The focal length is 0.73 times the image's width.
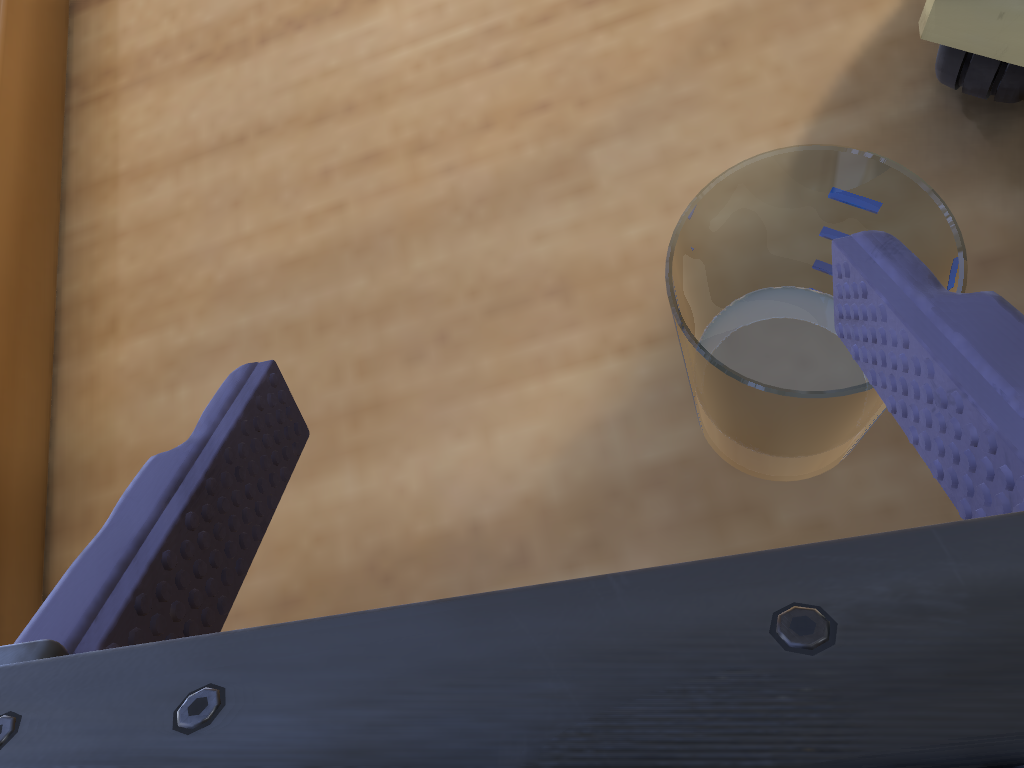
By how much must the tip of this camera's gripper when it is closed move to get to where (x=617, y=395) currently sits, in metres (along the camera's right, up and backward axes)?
(0.042, -0.013, -0.200)

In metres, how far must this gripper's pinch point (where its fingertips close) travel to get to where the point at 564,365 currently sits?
0.213

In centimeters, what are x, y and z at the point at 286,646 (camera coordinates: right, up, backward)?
(-2.0, -2.4, -6.8)

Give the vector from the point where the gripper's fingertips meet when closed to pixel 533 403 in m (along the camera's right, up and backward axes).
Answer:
(0.003, -0.017, -0.210)

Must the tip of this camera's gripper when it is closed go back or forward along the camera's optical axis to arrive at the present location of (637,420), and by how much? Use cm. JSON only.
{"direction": "forward", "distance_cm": 19.4}

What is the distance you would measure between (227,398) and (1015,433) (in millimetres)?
126

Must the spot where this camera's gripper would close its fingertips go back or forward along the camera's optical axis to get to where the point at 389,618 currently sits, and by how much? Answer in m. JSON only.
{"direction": "back", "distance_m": 0.084}

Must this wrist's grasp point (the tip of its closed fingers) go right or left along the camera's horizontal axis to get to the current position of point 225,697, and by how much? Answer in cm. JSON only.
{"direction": "left", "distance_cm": 3.2}

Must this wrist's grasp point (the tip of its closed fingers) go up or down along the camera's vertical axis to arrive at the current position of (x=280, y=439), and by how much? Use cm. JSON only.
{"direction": "down", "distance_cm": 1.9}

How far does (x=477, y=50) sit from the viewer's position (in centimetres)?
44.3

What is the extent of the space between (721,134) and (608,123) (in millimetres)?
60

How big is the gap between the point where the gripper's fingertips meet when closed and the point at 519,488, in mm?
206

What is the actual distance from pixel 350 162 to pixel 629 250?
0.585ft

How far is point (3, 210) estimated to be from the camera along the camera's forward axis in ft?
1.453

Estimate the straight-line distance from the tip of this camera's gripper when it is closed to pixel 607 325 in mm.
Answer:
217

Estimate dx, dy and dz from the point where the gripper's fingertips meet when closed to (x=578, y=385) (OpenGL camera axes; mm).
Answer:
(25, -9, -207)

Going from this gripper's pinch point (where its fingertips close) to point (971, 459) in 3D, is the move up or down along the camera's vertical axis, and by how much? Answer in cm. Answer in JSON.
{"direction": "down", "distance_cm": 1.7}

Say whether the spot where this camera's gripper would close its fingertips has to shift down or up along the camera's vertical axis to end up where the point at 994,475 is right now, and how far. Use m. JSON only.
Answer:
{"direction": "down", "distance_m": 0.019}

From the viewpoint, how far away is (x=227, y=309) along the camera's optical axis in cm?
43.0

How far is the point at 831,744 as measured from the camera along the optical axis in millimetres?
49
